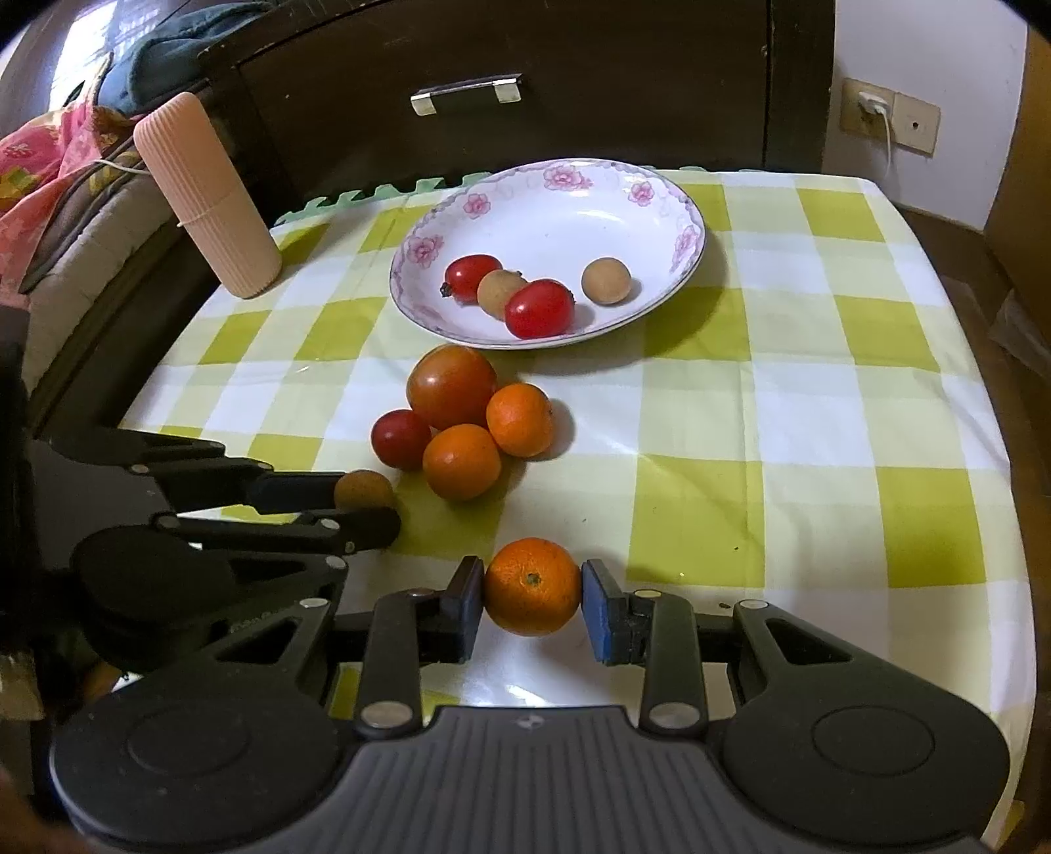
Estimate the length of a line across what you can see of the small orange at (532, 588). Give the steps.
Actual size ~ 2.9 cm
Opposite edges: (532, 538), (532, 635)
Apparent size = 635 - 538 = 97 px
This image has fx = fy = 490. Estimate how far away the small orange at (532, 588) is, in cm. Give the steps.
Depth = focal length * actual size / apparent size = 490 * 2.9 / 97 = 14.6 cm
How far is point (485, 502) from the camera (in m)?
0.221
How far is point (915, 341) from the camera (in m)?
0.206
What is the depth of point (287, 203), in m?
0.442
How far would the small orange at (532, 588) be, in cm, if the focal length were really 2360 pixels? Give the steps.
Depth = focal length * actual size / apparent size = 2360 * 2.9 / 97 = 70.6 cm
